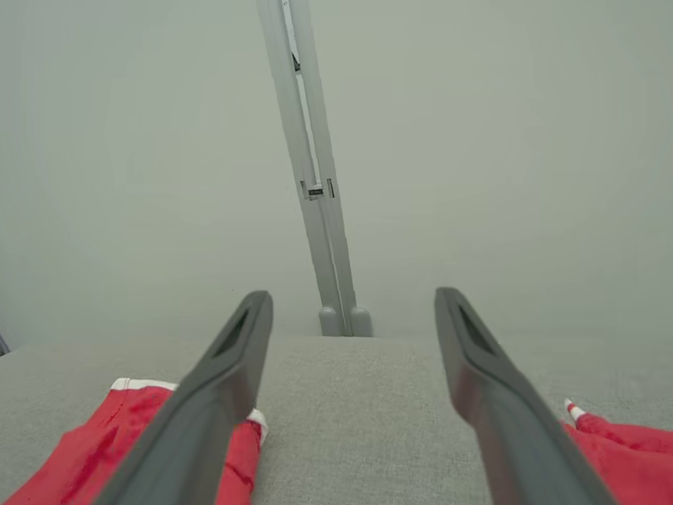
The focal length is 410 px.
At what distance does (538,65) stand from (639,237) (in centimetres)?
30.9

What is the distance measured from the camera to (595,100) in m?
0.588

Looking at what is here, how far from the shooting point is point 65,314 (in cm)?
105.6

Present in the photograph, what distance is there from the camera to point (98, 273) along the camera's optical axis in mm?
976

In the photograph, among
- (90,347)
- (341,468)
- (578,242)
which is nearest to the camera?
(341,468)

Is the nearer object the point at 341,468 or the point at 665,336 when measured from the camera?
the point at 341,468

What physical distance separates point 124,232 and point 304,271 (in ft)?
1.370

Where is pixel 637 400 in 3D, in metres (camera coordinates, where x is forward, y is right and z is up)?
(0.319, 0.243, -0.119)

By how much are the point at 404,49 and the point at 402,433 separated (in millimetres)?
550

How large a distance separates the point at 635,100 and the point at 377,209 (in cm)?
40.7

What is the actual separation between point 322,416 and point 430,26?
559 mm

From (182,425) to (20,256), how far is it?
4.004 feet

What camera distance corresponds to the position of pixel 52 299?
1050mm

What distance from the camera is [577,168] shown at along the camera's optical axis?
625mm

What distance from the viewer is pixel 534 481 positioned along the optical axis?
0.061 metres

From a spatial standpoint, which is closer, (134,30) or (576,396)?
(576,396)

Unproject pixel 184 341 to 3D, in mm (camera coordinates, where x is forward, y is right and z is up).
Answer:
(555, -204, -121)

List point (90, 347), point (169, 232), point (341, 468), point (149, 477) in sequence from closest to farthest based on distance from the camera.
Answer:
point (149, 477)
point (341, 468)
point (90, 347)
point (169, 232)

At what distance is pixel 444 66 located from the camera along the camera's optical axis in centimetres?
62.6

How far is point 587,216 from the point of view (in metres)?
0.645

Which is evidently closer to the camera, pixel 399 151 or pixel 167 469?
pixel 167 469

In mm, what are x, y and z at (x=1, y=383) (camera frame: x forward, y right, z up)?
(529, -441, -172)

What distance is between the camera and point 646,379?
1.123 ft
